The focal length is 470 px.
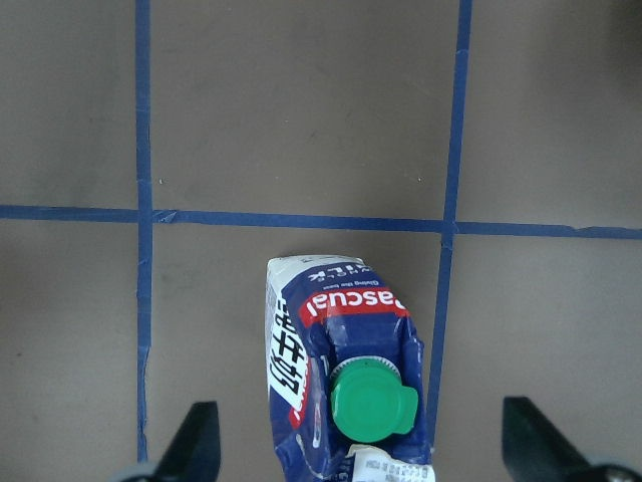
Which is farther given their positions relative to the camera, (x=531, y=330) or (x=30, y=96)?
(x=531, y=330)

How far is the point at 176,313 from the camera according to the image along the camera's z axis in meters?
0.364

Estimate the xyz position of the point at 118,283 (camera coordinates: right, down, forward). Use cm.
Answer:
(-15.5, 3.2, 35.5)

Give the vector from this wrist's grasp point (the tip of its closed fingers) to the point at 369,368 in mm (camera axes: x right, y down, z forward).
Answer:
(7, -7, 28)

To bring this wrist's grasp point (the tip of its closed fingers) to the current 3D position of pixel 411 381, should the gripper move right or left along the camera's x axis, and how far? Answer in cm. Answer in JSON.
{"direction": "right", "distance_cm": 2.5}

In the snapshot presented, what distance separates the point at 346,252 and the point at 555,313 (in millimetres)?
191

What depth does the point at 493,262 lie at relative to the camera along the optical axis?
0.388m

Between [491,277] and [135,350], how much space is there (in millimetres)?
293

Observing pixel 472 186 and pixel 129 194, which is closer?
pixel 129 194

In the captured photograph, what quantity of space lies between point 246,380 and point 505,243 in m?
0.240

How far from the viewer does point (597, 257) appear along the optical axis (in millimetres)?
399

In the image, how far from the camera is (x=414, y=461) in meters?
0.186

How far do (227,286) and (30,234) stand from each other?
14.8 centimetres

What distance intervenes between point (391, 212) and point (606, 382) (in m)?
0.255

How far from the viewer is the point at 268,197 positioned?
1.177ft

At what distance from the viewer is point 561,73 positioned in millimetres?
371

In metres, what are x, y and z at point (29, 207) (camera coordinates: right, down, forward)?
(-0.214, -0.025, 0.339)

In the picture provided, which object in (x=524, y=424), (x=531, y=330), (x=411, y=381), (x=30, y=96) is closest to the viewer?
(x=524, y=424)

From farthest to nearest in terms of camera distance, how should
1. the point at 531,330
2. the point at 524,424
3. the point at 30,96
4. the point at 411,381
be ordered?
the point at 531,330 → the point at 30,96 → the point at 411,381 → the point at 524,424

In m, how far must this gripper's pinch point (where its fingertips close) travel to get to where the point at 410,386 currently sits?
0.041

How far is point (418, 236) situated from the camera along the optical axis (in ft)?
1.238

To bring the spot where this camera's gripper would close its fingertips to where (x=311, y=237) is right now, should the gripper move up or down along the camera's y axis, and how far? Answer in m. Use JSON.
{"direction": "up", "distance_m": 0.060}

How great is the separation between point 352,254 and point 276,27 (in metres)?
0.179

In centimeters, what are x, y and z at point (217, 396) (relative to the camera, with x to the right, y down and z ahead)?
(-8.6, 12.6, 37.8)

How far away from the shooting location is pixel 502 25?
35.9cm

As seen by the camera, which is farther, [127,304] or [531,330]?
[531,330]

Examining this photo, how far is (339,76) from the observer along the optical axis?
351 millimetres
